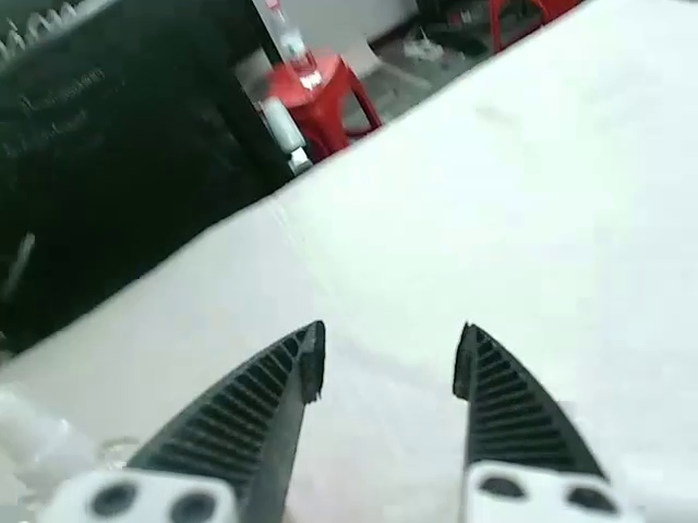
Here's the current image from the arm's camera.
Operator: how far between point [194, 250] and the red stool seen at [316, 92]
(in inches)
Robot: About 29 in apart.
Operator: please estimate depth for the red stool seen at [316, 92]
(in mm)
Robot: I'd estimate 1087 mm.
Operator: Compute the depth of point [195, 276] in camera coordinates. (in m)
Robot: About 0.43 m from the camera.
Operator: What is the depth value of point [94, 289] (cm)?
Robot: About 60 cm from the camera.
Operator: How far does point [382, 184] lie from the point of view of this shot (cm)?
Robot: Close to 42 cm.
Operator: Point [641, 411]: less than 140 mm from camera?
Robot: no
